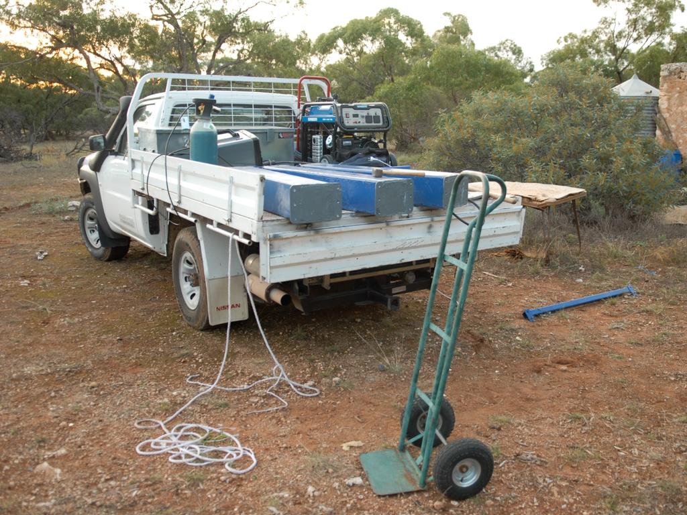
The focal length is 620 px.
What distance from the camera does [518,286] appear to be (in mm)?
6512

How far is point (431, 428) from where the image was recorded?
2906 mm

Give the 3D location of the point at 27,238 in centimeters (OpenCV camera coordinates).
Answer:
(-445, -27, 867)

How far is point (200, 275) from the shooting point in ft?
15.6

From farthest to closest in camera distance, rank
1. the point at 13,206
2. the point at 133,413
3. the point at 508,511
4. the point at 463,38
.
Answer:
the point at 463,38
the point at 13,206
the point at 133,413
the point at 508,511

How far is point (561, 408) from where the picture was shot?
3.87m

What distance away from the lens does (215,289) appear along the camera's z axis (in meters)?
4.70

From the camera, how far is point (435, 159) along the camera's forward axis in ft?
33.2

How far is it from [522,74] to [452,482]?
27186 mm

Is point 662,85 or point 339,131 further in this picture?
point 662,85

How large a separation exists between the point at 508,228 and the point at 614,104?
16.6 ft

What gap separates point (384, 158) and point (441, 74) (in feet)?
45.6

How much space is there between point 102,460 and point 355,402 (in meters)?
1.53

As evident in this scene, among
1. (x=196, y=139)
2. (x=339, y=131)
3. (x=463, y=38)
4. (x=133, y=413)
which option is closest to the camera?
(x=133, y=413)

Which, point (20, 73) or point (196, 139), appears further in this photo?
point (20, 73)

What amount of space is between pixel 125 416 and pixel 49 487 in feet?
2.45

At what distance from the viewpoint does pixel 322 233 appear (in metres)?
3.93

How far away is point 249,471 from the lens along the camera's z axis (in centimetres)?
315

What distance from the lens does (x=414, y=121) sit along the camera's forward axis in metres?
20.9

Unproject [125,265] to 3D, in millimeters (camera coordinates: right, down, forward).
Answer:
(-2581, 99, 7270)

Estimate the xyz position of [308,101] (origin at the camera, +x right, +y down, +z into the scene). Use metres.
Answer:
(-0.48, -2.15, 8.46)

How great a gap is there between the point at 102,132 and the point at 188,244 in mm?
23853

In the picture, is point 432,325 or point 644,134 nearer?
point 432,325
